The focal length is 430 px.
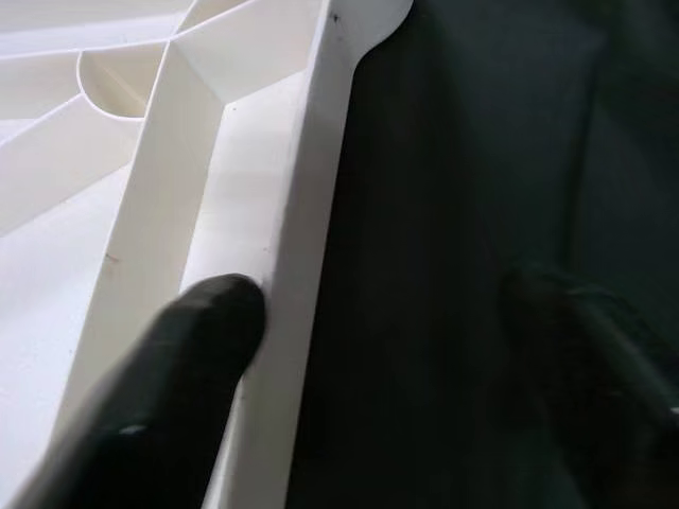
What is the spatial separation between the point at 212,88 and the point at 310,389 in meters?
0.129

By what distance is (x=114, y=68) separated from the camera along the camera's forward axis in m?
0.167

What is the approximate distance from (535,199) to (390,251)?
4.7 cm

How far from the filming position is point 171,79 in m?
0.159

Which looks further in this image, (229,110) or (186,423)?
(229,110)

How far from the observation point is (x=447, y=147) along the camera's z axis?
0.148 meters

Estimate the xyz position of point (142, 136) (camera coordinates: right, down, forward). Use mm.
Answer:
(-68, -40, 147)

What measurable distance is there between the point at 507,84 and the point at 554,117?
0.069 feet

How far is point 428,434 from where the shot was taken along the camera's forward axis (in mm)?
110

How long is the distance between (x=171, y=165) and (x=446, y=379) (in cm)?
11.9

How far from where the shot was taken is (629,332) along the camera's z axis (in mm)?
63

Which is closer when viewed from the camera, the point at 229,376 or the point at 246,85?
the point at 229,376

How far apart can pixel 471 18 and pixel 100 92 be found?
0.144m

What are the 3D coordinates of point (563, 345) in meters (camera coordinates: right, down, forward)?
(0.037, 0.016, 0.073)

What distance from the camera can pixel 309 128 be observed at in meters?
0.124

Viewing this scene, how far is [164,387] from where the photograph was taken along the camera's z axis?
60 millimetres

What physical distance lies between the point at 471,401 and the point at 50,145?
179 millimetres

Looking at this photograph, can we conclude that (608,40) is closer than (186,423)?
No

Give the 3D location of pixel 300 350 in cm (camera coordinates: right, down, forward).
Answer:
(-1.1, 2.5, 11.2)

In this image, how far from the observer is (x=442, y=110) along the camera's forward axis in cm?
15.4

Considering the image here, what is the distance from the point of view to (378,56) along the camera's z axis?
16.9 centimetres
